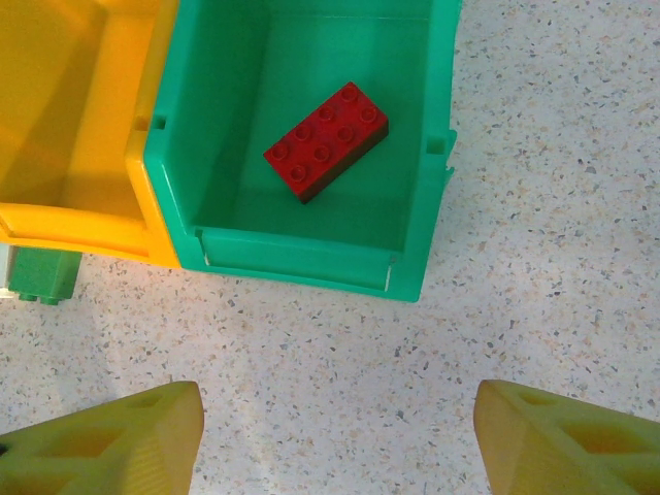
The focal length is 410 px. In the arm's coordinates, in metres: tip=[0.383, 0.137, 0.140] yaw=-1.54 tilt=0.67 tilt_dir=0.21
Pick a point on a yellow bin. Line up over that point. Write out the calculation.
Yellow bin: at (72, 221)
Spot straight below the gripper: (372, 362)
Gap right in the image ≈ -0.145 m
Gap up in the image ≈ 0.072 m
Image right, in the arm's axes = (cos(yaw), sin(yaw)) = (cos(-1.54), sin(-1.54)) = (0.031, -1.000)
Image up, in the arm's axes = (-sin(yaw), cos(yaw)) = (1.000, 0.031)
Move = gap right * image right + gap up * image up = -0.145 * (0.031, -1.000) + 0.072 * (1.000, 0.031) = (0.068, 0.147) m
New position = tip + move = (0.383, 0.137) + (0.068, 0.147) = (0.451, 0.284) m
Length of the move = sqrt(0.068^2 + 0.147^2) = 0.162 m
Lined up before the move (within 0.02 m)? 0.162 >= 0.02, so no
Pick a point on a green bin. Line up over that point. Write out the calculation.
Green bin: at (300, 263)
Spot straight below the gripper: (372, 362)
Gap right in the image ≈ -0.030 m
Gap up in the image ≈ 0.049 m
Image right, in the arm's axes = (cos(yaw), sin(yaw)) = (cos(-1.54), sin(-1.54)) = (0.031, -1.000)
Image up, in the arm's axes = (-sin(yaw), cos(yaw)) = (1.000, 0.031)
Move = gap right * image right + gap up * image up = -0.030 * (0.031, -1.000) + 0.049 * (1.000, 0.031) = (0.048, 0.032) m
New position = tip + move = (0.383, 0.137) + (0.048, 0.032) = (0.431, 0.169) m
Length of the move = sqrt(0.048^2 + 0.032^2) = 0.058 m
Lined up before the move (within 0.02 m)? 0.058 >= 0.02, so no
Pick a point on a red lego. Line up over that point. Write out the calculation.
Red lego: at (327, 140)
Spot straight below the gripper: (372, 362)
Gap right in the image ≈ -0.018 m
Gap up in the image ≈ 0.118 m
Image right, in the arm's axes = (cos(yaw), sin(yaw)) = (cos(-1.54), sin(-1.54)) = (0.031, -1.000)
Image up, in the arm's axes = (-sin(yaw), cos(yaw)) = (1.000, 0.031)
Move = gap right * image right + gap up * image up = -0.018 * (0.031, -1.000) + 0.118 * (1.000, 0.031) = (0.117, 0.022) m
New position = tip + move = (0.383, 0.137) + (0.117, 0.022) = (0.500, 0.159) m
Length of the move = sqrt(0.117^2 + 0.022^2) = 0.119 m
Lined up before the move (within 0.02 m)? 0.119 >= 0.02, so no
